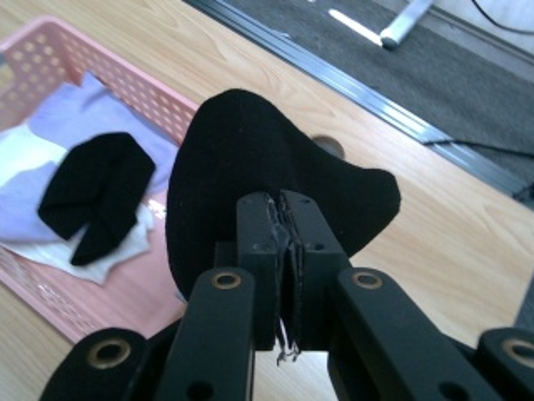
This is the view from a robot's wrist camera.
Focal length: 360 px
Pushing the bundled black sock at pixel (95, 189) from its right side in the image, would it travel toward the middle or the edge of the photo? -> the edge
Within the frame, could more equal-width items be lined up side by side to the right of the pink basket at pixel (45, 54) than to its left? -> yes
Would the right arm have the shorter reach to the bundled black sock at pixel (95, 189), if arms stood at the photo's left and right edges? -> no
